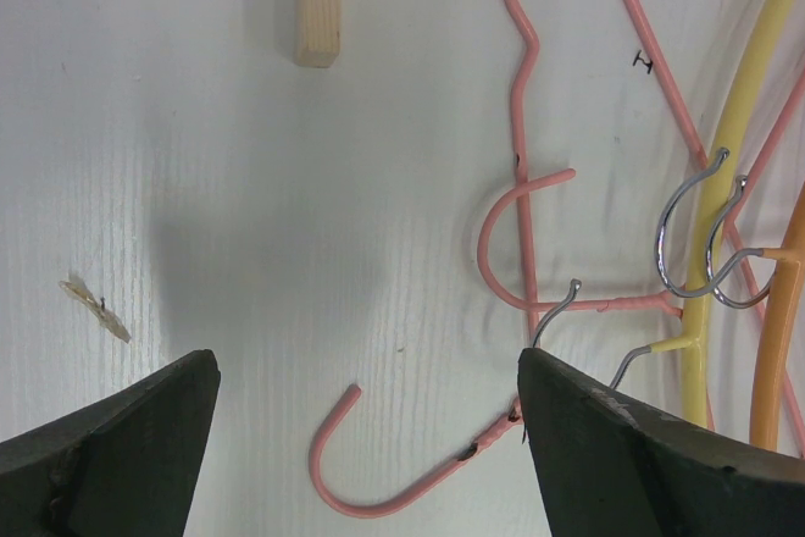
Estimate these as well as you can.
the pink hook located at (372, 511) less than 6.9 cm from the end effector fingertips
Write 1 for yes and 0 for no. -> 0
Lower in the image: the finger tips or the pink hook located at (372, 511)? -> the pink hook located at (372, 511)
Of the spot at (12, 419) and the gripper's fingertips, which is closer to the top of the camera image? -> the gripper's fingertips
